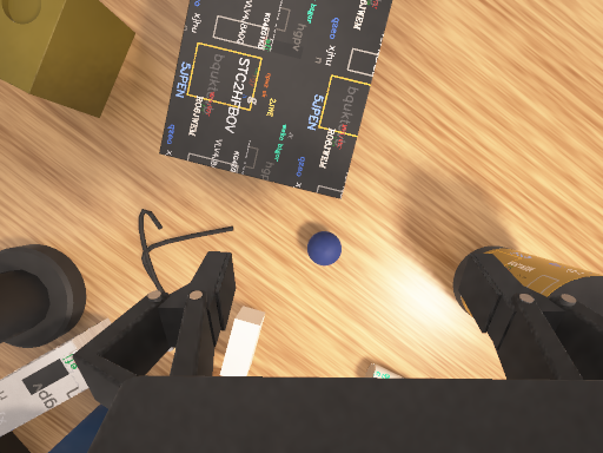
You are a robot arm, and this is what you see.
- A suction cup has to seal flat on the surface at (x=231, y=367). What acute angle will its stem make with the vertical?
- 0 deg.
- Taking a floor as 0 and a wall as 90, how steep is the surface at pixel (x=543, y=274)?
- 90 deg.
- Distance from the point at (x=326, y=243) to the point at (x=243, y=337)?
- 0.103m.
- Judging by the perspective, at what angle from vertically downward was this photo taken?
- 6 deg.
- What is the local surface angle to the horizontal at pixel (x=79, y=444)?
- 88 deg.
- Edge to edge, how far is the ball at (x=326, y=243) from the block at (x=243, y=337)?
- 0.066m.
